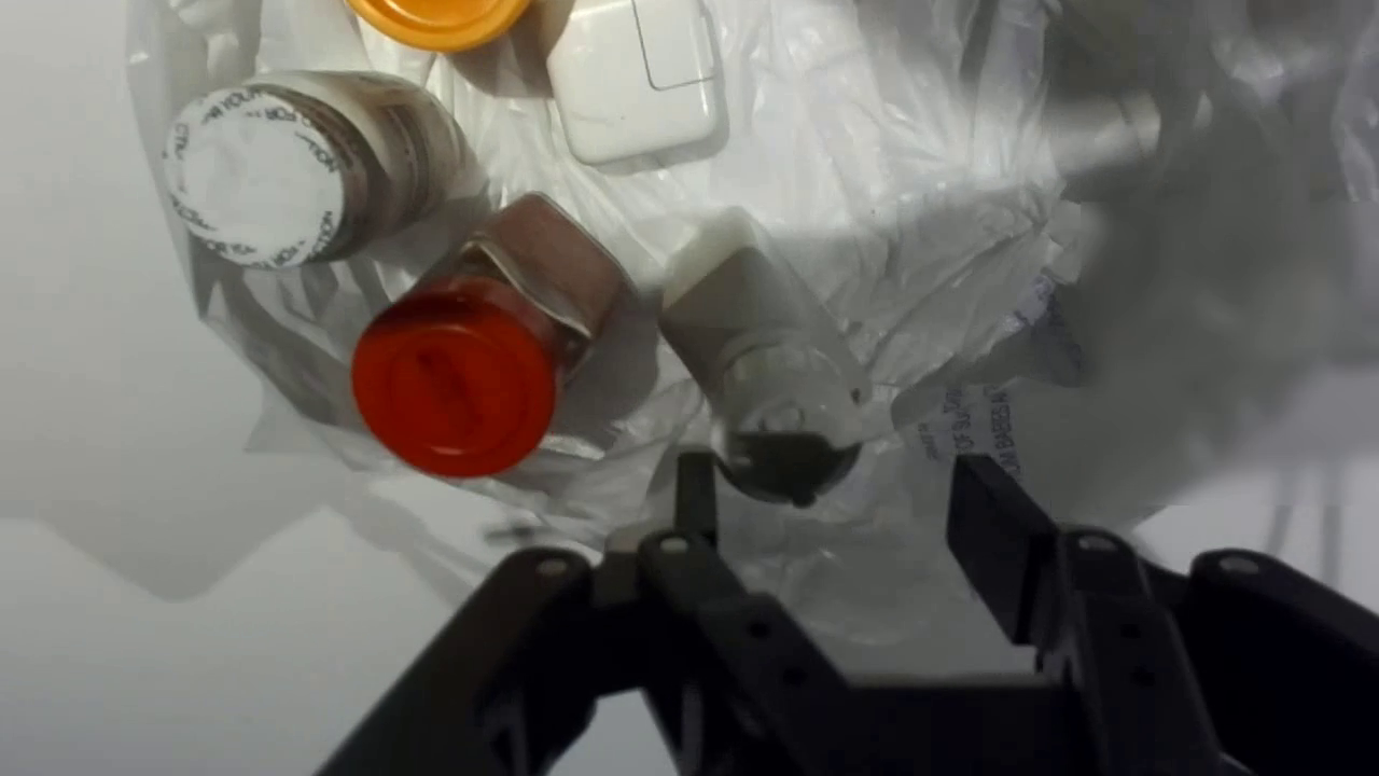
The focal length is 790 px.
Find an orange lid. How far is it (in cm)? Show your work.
Position in the image: (453, 362)
Edges: (353, 385), (556, 385)
Size in the image = 556 - 353 = 203 px
Real size ≈ 4.3 cm
Depth = focal length · real size / size in the image = 790 · 4.3 / 203 = 16.7 cm
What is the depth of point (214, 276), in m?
0.200
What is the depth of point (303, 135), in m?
0.171
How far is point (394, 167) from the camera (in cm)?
19.8
